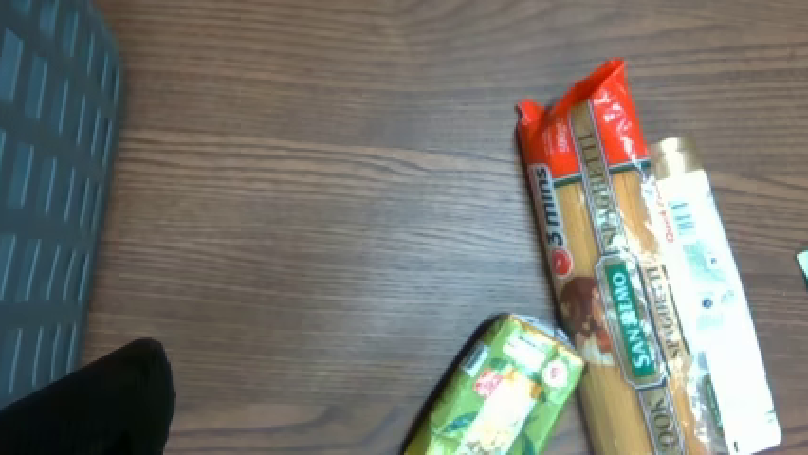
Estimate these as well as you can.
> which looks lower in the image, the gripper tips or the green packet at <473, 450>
the green packet at <473, 450>
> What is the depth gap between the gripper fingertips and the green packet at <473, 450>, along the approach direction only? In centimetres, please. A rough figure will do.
approx. 17cm
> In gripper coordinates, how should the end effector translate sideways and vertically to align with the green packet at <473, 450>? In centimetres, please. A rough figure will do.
left by 1cm / down by 23cm
